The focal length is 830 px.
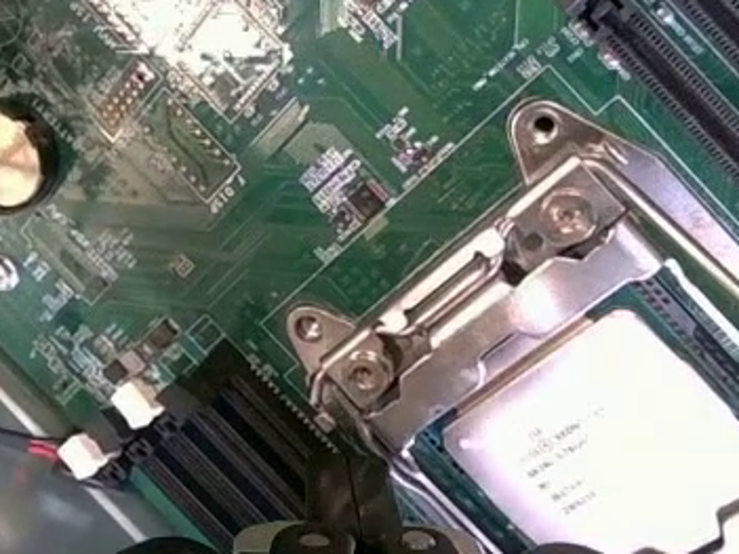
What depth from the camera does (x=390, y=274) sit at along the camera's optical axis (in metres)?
0.153

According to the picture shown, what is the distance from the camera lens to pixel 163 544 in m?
0.108

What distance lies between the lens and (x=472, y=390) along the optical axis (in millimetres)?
148

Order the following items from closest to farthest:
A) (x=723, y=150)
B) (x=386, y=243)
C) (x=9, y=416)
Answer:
(x=723, y=150), (x=386, y=243), (x=9, y=416)

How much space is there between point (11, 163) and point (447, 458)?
102 mm

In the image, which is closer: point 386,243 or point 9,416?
point 386,243

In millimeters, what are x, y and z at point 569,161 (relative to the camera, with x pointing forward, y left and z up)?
(133, -31, 18)

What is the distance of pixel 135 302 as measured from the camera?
6.67 inches

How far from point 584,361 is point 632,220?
2.5cm

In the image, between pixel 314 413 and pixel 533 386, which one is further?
pixel 314 413

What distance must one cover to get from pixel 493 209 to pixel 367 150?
2.4 cm

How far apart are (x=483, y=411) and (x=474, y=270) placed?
1.04 inches

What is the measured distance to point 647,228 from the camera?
0.134 meters

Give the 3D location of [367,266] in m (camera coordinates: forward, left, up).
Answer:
(0.154, 0.001, 0.002)

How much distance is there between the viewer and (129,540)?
0.182 metres

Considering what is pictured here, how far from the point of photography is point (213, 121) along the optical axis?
0.493 feet

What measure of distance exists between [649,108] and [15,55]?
0.380ft

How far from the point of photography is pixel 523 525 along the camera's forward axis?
0.156 meters

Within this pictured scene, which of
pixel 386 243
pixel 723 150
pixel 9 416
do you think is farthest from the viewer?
pixel 9 416

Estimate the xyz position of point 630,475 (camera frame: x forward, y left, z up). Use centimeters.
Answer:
(14.7, -4.4, -3.4)

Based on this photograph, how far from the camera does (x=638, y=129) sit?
0.439 ft

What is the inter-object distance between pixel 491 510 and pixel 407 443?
0.021 meters

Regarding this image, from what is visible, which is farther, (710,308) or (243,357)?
(243,357)
